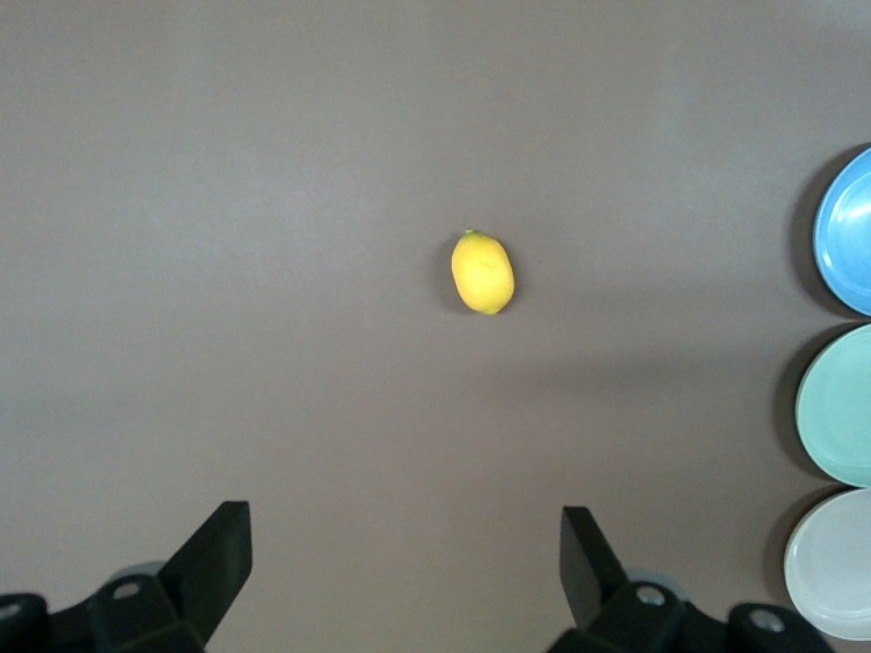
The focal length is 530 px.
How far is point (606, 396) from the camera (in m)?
0.621
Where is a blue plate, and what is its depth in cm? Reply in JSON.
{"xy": [841, 230], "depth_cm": 58.0}
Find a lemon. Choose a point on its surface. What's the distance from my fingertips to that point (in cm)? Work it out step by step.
Where the fingertips would meet: pixel (406, 531), depth ≈ 16.4 cm
Lemon: pixel (482, 271), depth ≈ 54.4 cm
Forward = object depth - fingertip depth = 54.4 - 16.4 = 38.0 cm
Right of the fingertips ≈ 5.4 cm
Down from the fingertips ≈ -12.5 cm
Total distance = √(forward² + right² + down²) = √(38.0² + 5.4² + (-12.5)²) = 40.4 cm
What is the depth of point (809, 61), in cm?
56.2
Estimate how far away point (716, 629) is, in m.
0.103
